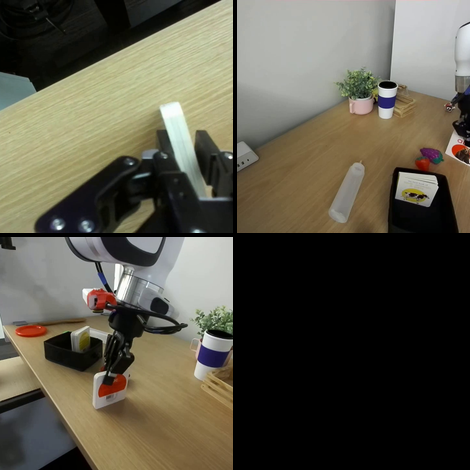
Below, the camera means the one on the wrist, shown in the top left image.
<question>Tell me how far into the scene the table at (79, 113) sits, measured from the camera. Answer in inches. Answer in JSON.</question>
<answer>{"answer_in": 10}</answer>
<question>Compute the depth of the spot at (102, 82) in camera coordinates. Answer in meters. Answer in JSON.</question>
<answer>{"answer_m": 0.25}</answer>
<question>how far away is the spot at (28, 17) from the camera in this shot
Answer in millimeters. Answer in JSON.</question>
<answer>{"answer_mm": 416}</answer>
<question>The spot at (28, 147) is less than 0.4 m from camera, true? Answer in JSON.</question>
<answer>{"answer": true}</answer>
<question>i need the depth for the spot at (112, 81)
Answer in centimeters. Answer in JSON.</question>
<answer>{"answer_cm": 25}</answer>
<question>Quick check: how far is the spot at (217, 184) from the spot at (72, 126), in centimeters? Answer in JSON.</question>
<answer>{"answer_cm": 17}</answer>
